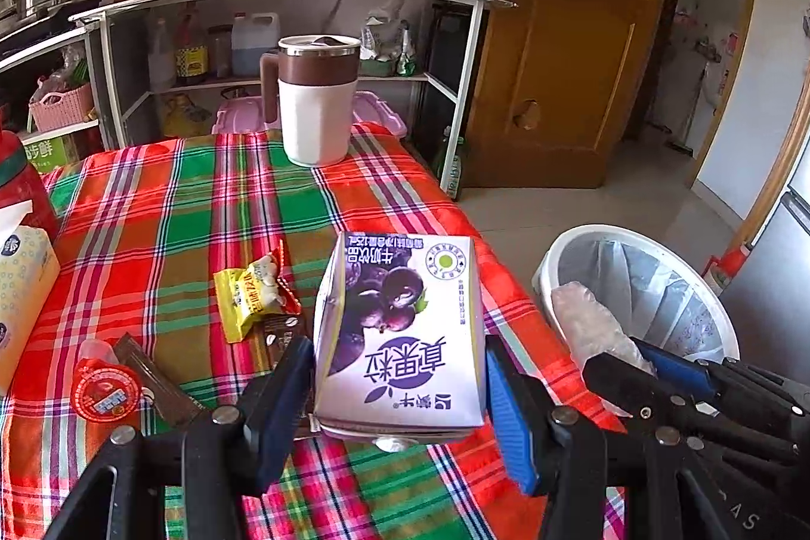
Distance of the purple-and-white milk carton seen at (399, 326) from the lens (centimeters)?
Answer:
Its depth is about 11.3cm.
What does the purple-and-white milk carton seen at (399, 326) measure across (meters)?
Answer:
Around 0.053m, I'd say.
